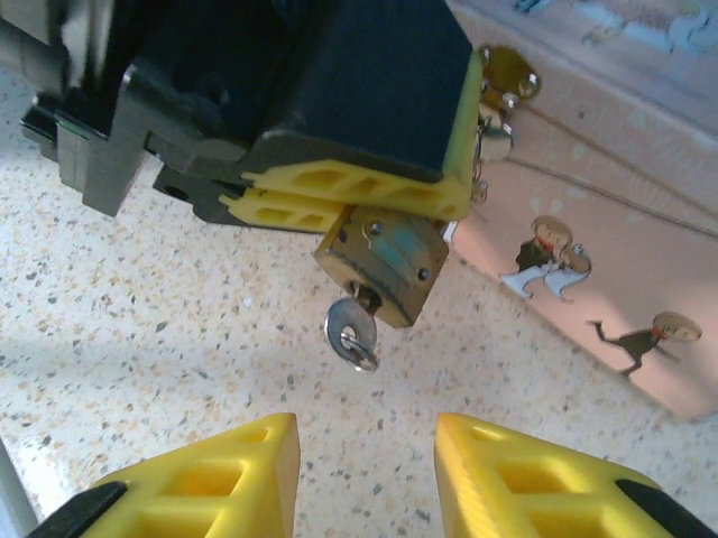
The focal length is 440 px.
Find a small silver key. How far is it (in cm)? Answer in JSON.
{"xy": [351, 331], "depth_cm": 10.0}
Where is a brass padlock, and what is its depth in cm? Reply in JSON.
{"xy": [381, 263], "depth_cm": 10.3}
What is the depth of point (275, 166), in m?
0.080
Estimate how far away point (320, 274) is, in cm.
20.0
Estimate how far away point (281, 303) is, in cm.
19.1
